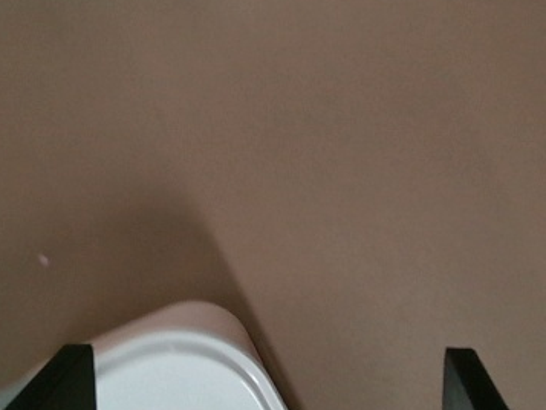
### From where this photo was taken, how far away is the surface at (468, 216) (centimeters)? Format: JSON
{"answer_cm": 47.4}

### Looking at this photo, what's the depth of the surface at (104, 94) (centimeters)? Format: JSON
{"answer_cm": 45.1}

### Tell me the distance between the camera and the surface at (392, 63). In centimeters, please. Format: JSON
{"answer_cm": 45.3}

### So how far away from us is the surface at (169, 381) in this picture (centimeters)? Format: JSON
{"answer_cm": 33.3}

### How much distance separates the camera from the surface at (545, 199) (centimeters)? Format: JSON
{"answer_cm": 47.4}

